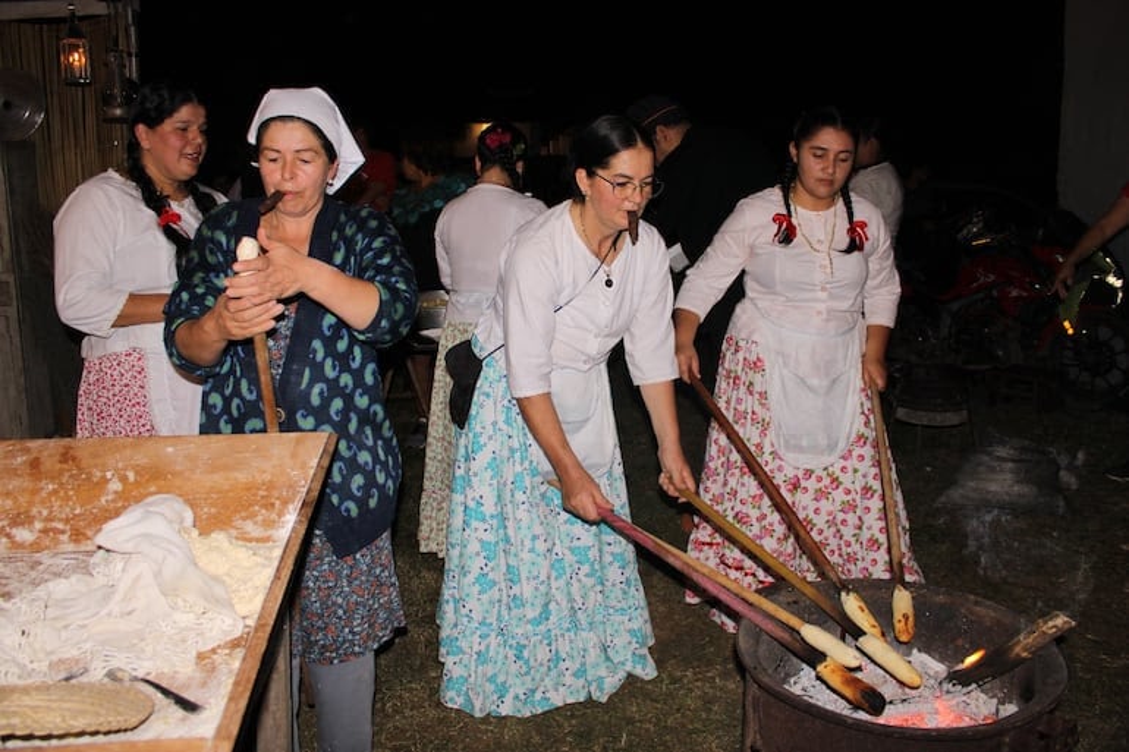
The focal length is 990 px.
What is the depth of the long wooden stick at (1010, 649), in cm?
256.2
